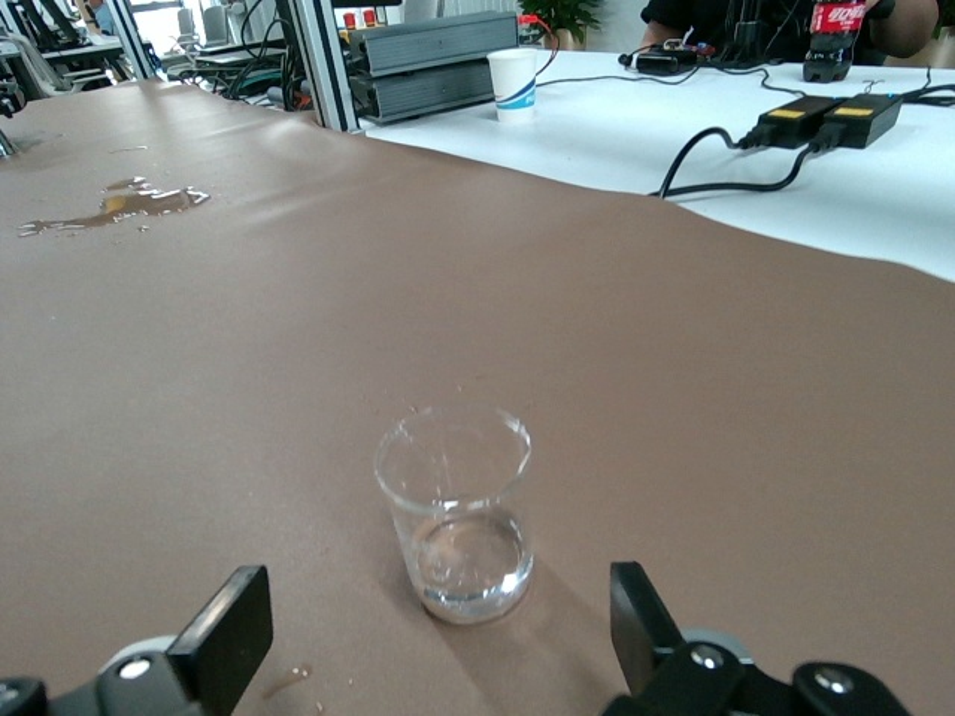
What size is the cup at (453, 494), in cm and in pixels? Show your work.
Actual size ~ 8.8 cm
Edge pixels: (451, 406), (457, 623)
Size in pixels = sqrt((457 - 451)**2 + (623 - 406)**2) = 217 px
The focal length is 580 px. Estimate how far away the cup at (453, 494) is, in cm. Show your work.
Distance = focal length * actual size / size in pixels = 580 * 8.8 / 217 = 23.5 cm
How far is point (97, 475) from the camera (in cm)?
27.3
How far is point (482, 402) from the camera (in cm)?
29.0
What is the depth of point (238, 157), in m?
0.75
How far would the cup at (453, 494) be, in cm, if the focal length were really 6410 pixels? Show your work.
Distance = focal length * actual size / size in pixels = 6410 * 8.8 / 217 = 259.9 cm
